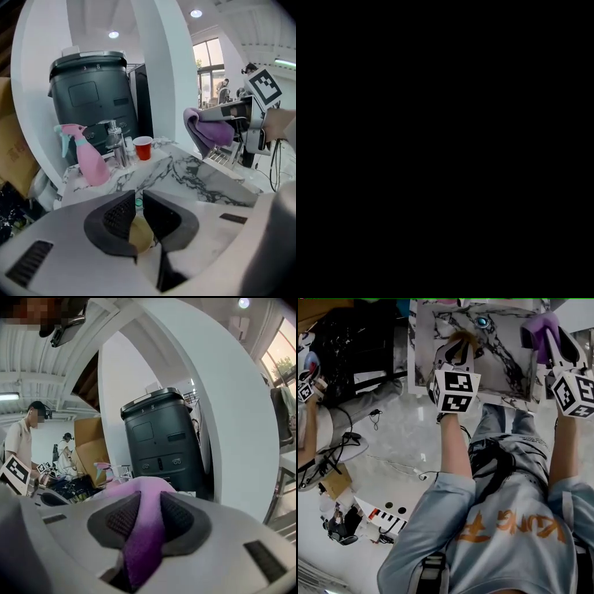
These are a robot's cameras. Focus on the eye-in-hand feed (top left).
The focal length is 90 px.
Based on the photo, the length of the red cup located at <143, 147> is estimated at 9.2cm.
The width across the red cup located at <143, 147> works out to 5.6cm.
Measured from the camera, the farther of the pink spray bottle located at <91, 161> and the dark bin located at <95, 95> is the dark bin.
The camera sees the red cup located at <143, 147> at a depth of 30.2cm.
